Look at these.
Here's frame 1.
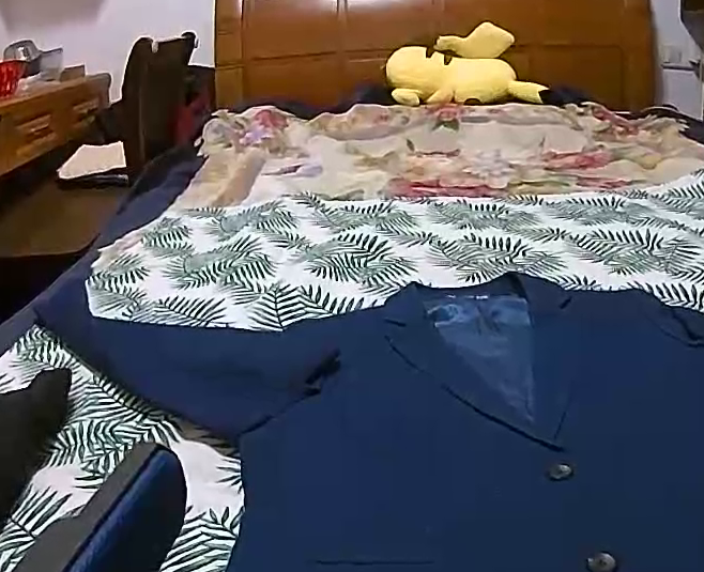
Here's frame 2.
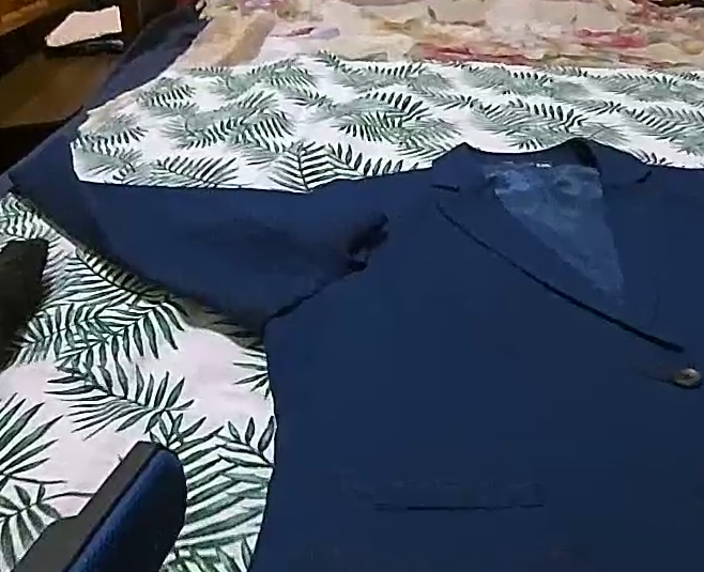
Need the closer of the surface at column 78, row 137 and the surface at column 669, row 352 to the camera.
Of the surface at column 78, row 137 and the surface at column 669, row 352, the one in front from the camera's view is the surface at column 669, row 352.
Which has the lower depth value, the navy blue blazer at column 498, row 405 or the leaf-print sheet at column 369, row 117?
Of the navy blue blazer at column 498, row 405 and the leaf-print sheet at column 369, row 117, the shallower in depth is the navy blue blazer.
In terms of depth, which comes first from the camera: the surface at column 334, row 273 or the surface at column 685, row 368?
Of the surface at column 685, row 368 and the surface at column 334, row 273, the one nearer the lens is the surface at column 685, row 368.
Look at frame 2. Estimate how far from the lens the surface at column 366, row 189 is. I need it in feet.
From the lens, the surface at column 366, row 189 is about 1.8 ft away.
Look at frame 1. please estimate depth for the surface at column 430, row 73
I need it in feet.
The surface at column 430, row 73 has a depth from the camera of 5.9 ft.
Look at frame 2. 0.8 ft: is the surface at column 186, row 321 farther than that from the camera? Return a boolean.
true
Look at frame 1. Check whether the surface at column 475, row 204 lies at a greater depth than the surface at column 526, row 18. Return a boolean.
false
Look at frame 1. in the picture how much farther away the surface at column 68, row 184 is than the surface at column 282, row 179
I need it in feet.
The range offset of the surface at column 68, row 184 beyond the surface at column 282, row 179 is 0.9 ft.
